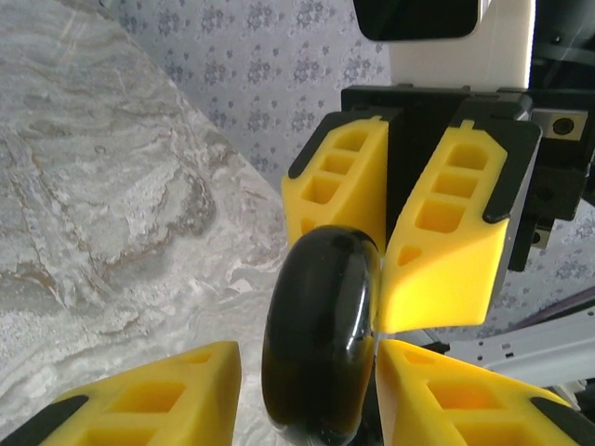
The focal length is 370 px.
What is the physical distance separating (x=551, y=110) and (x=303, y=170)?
89 millimetres

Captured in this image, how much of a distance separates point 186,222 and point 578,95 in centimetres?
41.6

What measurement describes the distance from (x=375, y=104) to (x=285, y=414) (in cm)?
11.7

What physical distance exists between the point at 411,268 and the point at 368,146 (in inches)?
1.89

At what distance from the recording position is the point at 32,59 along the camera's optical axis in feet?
1.398

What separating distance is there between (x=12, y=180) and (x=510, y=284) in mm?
743

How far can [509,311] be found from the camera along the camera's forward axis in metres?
0.688

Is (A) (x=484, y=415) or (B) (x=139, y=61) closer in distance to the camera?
(A) (x=484, y=415)

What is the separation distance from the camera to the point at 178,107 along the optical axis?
585mm

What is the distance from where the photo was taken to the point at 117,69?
52.9 centimetres

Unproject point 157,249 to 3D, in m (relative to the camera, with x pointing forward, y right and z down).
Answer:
(0.408, -0.162, 0.029)

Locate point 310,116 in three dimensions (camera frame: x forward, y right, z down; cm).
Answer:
(65.7, 1.6, -19.3)

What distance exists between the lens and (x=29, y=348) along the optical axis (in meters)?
0.274

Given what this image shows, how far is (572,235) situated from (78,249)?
0.702 m

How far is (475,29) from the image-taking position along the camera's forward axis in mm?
116

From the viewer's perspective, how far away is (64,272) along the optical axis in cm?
32.3

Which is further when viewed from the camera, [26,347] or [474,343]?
[474,343]

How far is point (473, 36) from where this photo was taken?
13.0cm

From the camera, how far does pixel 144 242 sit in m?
0.400

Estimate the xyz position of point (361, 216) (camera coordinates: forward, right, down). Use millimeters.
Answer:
(122, 20, -2)

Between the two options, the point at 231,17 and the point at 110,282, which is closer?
the point at 110,282

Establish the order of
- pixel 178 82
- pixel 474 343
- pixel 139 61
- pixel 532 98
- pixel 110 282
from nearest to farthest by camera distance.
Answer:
pixel 532 98
pixel 110 282
pixel 474 343
pixel 139 61
pixel 178 82

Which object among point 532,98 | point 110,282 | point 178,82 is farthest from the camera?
point 178,82
